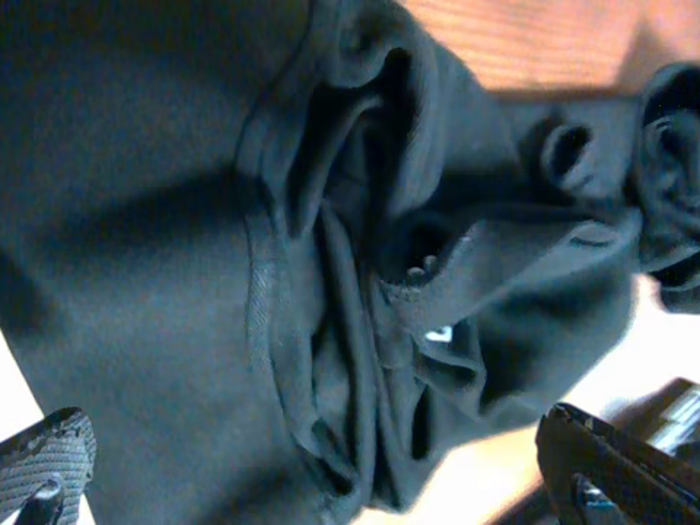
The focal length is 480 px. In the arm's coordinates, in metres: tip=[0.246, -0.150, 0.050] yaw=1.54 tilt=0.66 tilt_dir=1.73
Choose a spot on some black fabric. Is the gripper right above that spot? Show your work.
Black fabric: pixel (315, 247)
Spot straight below the gripper: (207, 337)
Offset right in the image ≈ 0.038 m
Offset up in the image ≈ 0.019 m
Image right, in the arm's axes = (cos(yaw), sin(yaw)) = (cos(1.54), sin(1.54)) = (0.031, 1.000)
Image up, in the arm's axes = (-sin(yaw), cos(yaw)) = (-1.000, 0.031)
Move = offset right × image right + offset up × image up = 0.038 × (0.031, 1.000) + 0.019 × (-1.000, 0.031) = (-0.018, 0.039) m
New position = tip + move = (0.246, -0.150) + (-0.018, 0.039) = (0.228, -0.111) m
Distance to move = √((-0.018)² + 0.039²) = 0.043 m
Lined up (within 0.02 m)? 0.043 ≥ 0.02, so no
